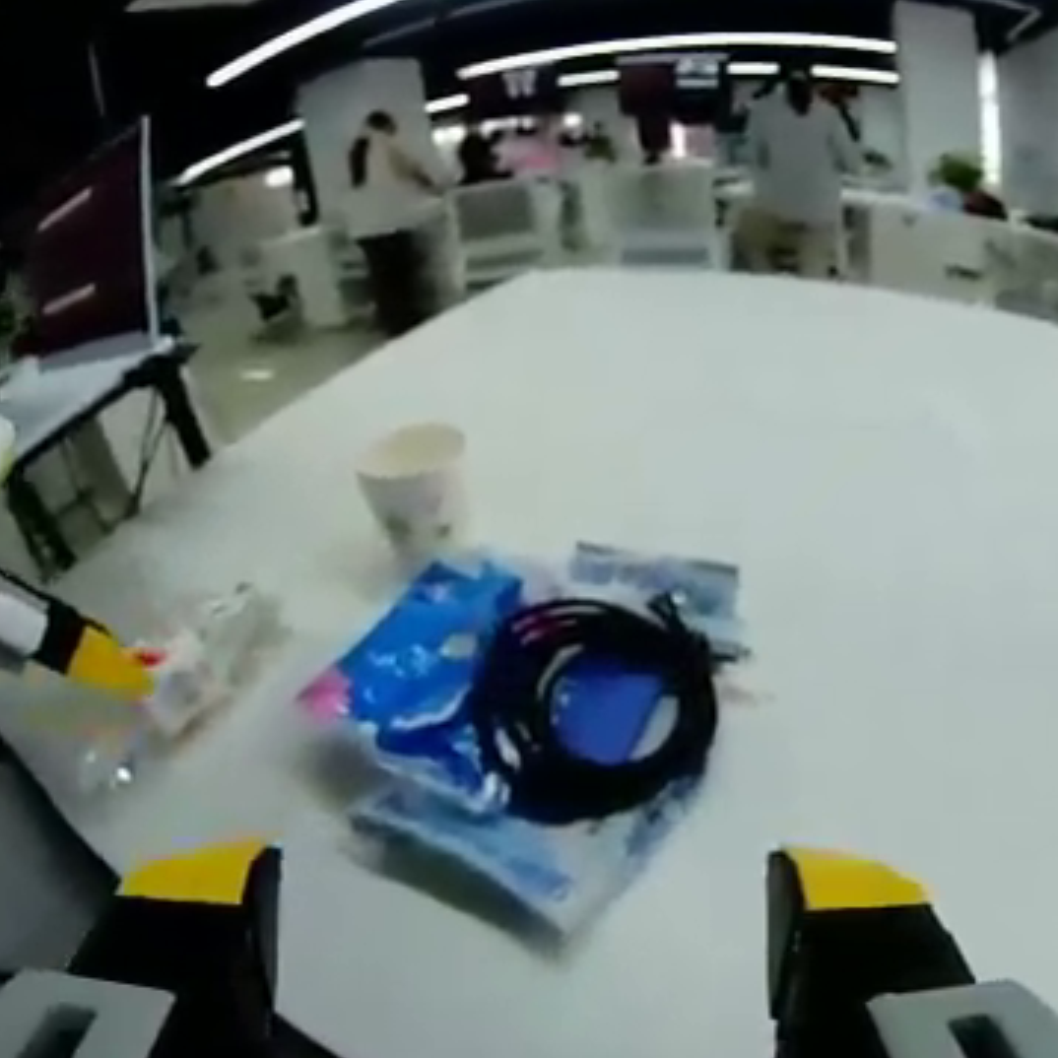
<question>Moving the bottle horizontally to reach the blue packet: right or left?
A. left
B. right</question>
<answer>B</answer>
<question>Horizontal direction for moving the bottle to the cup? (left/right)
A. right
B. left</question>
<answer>A</answer>
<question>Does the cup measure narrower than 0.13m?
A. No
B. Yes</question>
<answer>B</answer>
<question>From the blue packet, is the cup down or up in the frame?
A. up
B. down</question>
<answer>A</answer>
